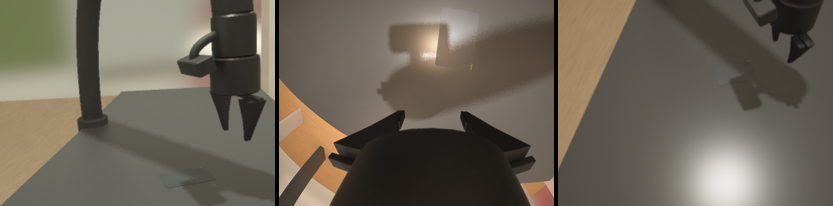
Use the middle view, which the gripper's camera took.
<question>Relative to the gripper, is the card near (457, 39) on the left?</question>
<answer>no</answer>
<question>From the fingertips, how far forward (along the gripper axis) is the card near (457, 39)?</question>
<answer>Looks like 2.8 in.</answer>
